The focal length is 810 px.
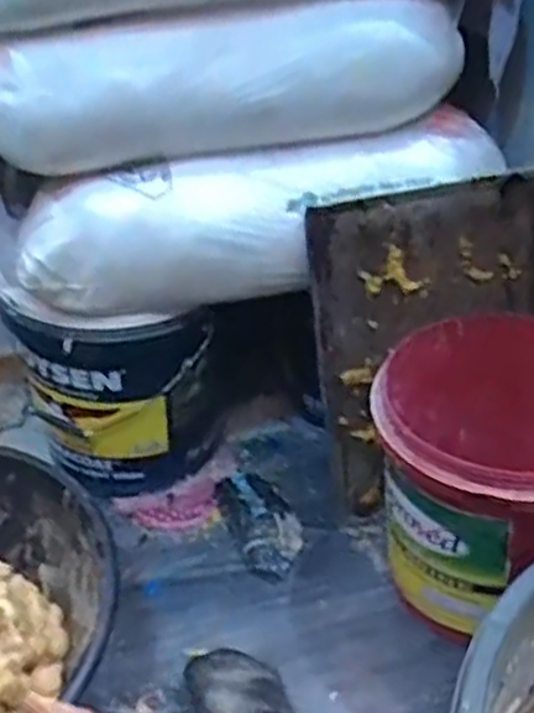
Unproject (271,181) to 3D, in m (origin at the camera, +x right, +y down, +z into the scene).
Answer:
(0.005, -0.201, 0.944)

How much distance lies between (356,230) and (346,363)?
171 mm

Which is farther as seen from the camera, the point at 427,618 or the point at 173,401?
the point at 173,401

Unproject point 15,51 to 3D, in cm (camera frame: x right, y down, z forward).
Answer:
(-24.6, -29.9, 82.2)

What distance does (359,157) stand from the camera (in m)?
0.941

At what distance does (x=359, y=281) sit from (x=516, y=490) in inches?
13.36

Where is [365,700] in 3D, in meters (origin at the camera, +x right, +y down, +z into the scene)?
(0.112, 0.390, 0.910)

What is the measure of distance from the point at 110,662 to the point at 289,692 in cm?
21.9

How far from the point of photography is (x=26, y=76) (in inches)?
32.95

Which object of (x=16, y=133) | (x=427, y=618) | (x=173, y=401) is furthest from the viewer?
(x=173, y=401)

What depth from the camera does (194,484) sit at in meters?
1.183

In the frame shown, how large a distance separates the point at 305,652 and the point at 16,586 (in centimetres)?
37.1

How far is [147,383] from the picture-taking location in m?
1.058

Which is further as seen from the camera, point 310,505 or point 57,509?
point 310,505

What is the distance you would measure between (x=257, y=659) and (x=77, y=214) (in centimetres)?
55.0

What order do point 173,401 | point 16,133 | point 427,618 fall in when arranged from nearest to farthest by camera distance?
1. point 16,133
2. point 427,618
3. point 173,401

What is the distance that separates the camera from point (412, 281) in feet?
3.316

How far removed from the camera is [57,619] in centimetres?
96.8

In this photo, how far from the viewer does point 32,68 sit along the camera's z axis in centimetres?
83.7

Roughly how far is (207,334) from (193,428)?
16.3 centimetres

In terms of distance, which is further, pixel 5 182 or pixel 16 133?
pixel 5 182

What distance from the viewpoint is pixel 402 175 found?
956 millimetres

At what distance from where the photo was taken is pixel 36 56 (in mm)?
833
